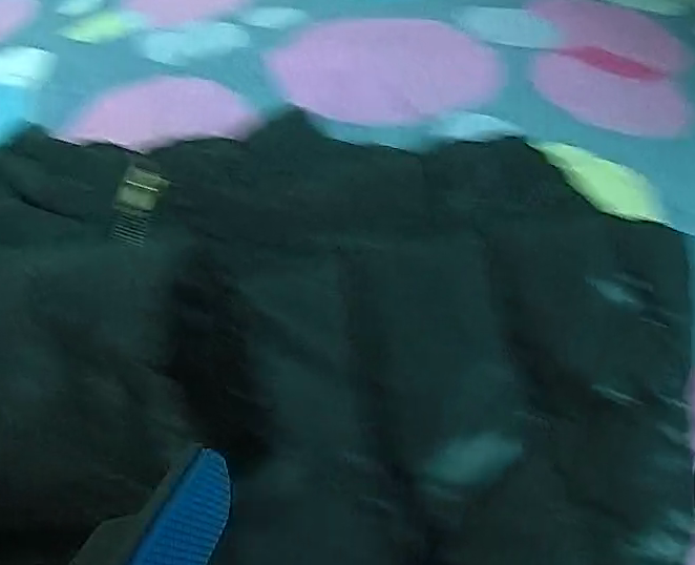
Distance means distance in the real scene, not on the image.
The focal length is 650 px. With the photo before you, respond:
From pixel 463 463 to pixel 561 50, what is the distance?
1.207 ft

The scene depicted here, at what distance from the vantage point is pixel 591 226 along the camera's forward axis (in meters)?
0.238

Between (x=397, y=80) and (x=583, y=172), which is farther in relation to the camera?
(x=397, y=80)

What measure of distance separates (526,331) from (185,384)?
4.51 inches

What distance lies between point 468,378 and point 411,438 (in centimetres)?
3.0

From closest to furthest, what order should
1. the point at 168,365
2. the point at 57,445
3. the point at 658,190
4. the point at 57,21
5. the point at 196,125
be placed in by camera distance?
1. the point at 57,445
2. the point at 168,365
3. the point at 658,190
4. the point at 196,125
5. the point at 57,21

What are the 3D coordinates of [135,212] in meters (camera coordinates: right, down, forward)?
(-0.097, -0.031, 0.283)

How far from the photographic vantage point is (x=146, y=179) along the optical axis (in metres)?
0.300

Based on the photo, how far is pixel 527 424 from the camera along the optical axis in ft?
0.645

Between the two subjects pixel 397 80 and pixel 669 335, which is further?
pixel 397 80

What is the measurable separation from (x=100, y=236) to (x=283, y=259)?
0.088 meters

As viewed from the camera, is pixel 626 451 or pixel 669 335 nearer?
pixel 626 451

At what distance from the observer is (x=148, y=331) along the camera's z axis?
0.640 ft

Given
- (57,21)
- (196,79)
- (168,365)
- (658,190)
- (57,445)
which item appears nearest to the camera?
(57,445)

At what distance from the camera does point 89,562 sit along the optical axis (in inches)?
3.10

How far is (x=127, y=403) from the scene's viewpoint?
7.03 inches

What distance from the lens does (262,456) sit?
0.626ft

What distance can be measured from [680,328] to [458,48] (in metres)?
0.300

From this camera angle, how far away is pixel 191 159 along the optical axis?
12.07 inches

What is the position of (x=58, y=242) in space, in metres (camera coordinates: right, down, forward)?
(-0.130, -0.017, 0.266)

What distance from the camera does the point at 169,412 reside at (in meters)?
0.180

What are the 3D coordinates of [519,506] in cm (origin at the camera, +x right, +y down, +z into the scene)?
(4.8, 6.6, 17.5)

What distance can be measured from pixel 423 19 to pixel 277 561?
1.408 ft
